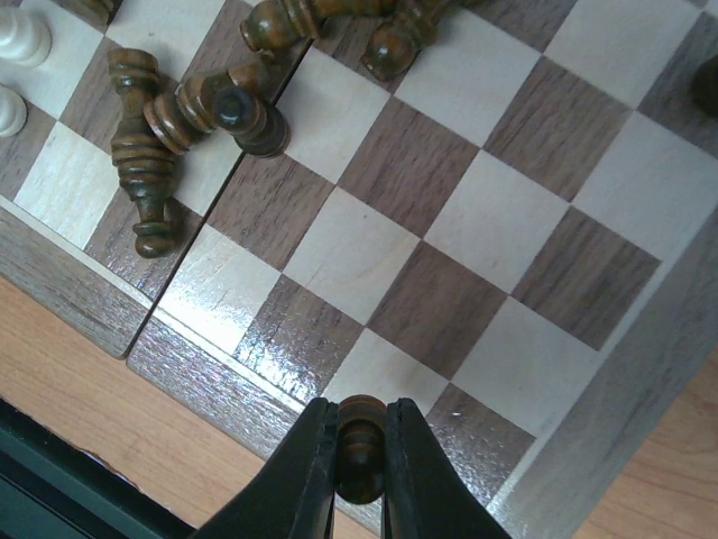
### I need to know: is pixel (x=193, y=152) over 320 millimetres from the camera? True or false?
False

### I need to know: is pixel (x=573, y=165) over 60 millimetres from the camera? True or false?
True

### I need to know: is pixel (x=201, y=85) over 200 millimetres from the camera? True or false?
False

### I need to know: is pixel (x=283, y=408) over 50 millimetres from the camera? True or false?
True

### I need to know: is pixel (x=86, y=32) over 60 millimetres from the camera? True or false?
True

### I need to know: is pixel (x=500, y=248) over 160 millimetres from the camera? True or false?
False

